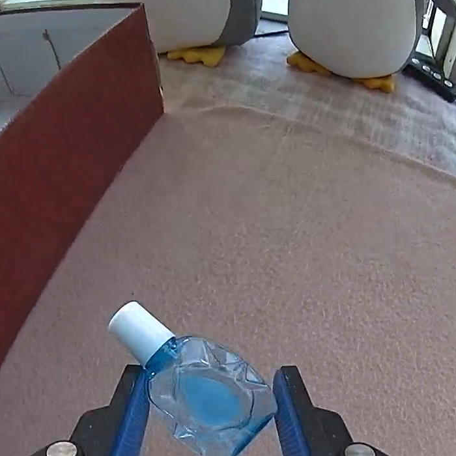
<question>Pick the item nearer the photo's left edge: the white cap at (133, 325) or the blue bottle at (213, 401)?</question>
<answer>the white cap</answer>
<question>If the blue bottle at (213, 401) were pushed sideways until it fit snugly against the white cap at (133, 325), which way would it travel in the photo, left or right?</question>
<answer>left</answer>
